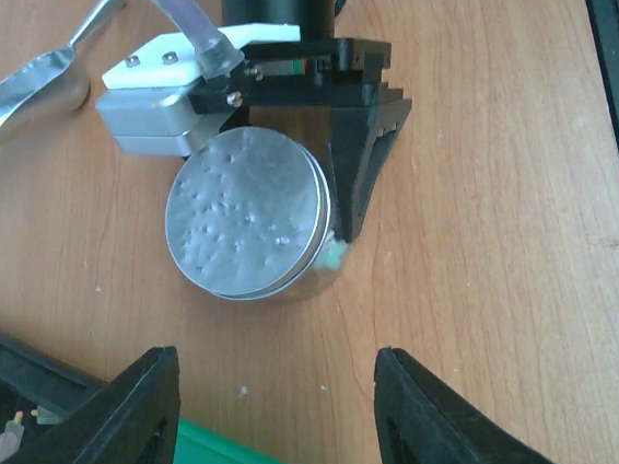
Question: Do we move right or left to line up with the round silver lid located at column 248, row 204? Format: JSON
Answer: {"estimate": "left"}

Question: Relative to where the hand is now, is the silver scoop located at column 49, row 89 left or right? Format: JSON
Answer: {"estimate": "left"}

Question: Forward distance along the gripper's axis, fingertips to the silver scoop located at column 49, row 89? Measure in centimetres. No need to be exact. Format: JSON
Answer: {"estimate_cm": 26}

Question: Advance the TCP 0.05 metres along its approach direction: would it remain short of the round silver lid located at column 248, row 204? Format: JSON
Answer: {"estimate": true}

